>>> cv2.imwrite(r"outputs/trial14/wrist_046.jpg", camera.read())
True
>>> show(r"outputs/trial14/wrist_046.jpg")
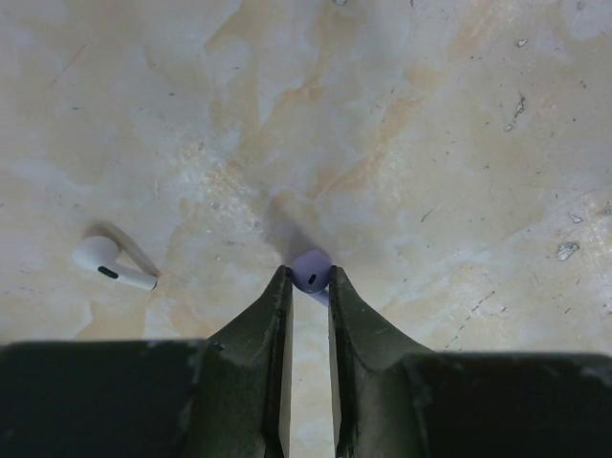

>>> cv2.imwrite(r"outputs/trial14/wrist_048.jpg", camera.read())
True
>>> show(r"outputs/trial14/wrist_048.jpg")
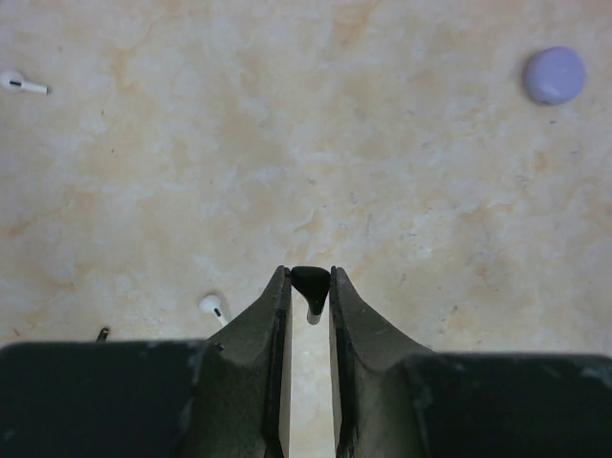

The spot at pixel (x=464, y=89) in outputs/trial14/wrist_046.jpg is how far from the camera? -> 119 millimeters
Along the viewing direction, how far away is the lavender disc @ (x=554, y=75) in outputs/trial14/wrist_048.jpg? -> 314 millimeters
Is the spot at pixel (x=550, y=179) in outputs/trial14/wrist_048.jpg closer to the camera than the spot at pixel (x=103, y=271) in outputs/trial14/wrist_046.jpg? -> no
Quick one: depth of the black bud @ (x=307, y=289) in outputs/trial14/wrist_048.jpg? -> 139 millimeters
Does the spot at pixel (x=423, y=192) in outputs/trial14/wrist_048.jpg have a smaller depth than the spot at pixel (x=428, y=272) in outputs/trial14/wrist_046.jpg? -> no
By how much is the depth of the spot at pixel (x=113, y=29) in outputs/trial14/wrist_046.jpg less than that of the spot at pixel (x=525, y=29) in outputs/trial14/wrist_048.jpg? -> 221 millimeters
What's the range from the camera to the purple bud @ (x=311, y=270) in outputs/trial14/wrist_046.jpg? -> 144 millimeters
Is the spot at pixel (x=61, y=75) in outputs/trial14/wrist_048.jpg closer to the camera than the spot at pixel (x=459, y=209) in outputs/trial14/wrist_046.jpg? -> no
